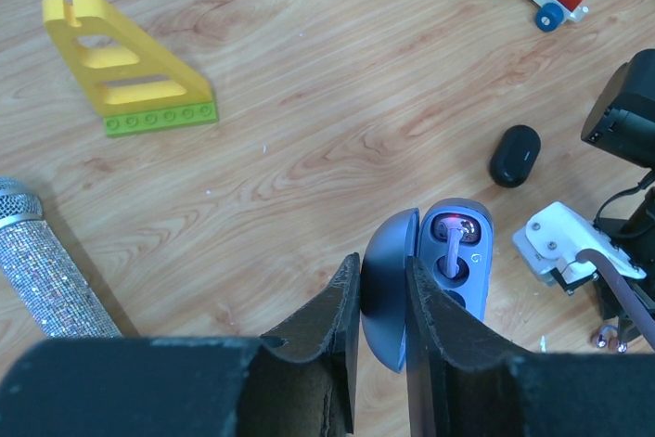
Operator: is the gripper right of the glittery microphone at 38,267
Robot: yes
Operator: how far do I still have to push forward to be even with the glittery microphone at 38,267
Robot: 7.8 cm
